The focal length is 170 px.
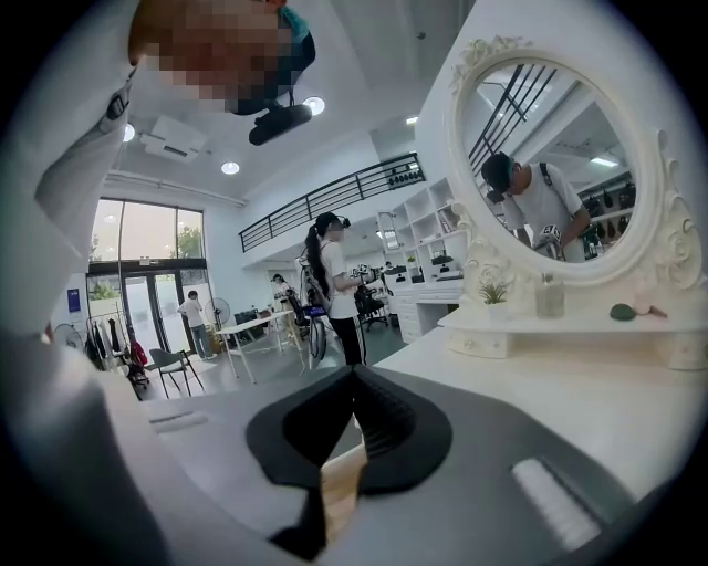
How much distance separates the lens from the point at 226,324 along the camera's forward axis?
403.2 centimetres

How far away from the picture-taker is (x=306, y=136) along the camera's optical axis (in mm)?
3500

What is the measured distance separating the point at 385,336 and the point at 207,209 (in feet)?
20.497

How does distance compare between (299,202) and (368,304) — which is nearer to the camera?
(368,304)

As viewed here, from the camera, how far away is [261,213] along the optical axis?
4.801 metres

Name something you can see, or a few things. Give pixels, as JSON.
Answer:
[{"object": "tabletop", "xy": [553, 387]}, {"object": "oval mirror", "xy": [553, 166]}]

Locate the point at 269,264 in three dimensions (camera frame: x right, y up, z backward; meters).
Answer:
(-3.002, 0.642, -5.709)

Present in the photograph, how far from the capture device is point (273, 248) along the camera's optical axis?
15.366 ft

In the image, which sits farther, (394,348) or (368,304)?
(368,304)

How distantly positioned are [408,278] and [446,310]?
0.696m

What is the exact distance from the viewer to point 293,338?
3.176 m

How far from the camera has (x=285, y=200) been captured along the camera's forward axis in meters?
4.454

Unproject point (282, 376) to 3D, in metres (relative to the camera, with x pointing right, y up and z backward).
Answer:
(-0.908, -1.236, -1.935)

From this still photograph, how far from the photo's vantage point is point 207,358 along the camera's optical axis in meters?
3.005

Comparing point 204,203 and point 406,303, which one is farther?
point 204,203

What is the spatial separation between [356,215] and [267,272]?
4204 mm

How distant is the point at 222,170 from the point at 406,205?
5096 millimetres

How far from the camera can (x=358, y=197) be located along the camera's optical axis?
3.797 meters
